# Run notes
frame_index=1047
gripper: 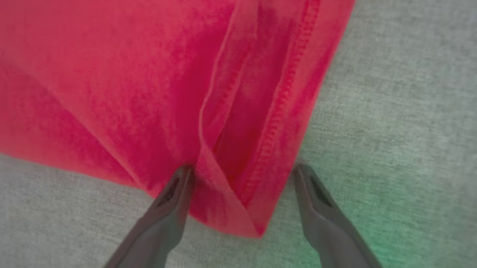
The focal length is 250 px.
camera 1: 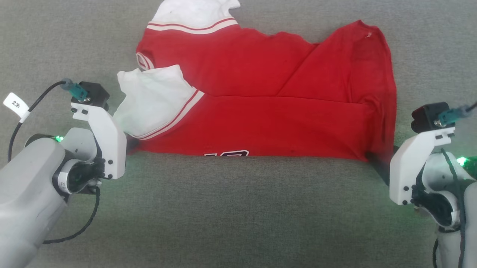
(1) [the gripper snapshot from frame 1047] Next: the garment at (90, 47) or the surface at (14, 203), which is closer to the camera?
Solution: garment at (90, 47)
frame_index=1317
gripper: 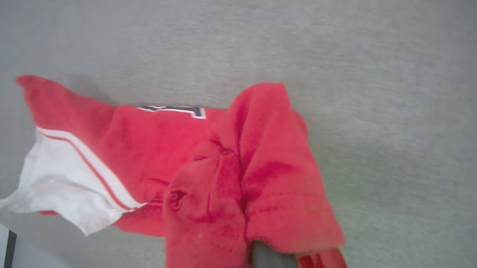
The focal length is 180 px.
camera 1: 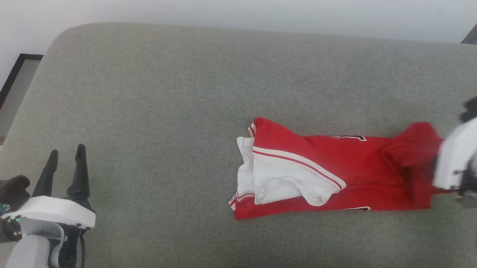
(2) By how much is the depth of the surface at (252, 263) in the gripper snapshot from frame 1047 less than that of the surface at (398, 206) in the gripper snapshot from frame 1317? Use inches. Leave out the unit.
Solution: 1.4
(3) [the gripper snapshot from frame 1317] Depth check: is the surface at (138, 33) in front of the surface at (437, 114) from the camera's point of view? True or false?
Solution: false
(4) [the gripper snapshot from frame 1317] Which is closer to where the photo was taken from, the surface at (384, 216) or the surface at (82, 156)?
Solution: surface at (384, 216)
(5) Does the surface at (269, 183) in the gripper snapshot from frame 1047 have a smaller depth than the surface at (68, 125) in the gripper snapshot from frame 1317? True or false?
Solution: true
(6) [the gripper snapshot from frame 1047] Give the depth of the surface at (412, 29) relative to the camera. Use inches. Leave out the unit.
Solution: 3.5
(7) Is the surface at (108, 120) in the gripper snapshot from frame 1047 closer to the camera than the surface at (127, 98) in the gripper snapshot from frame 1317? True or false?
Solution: true
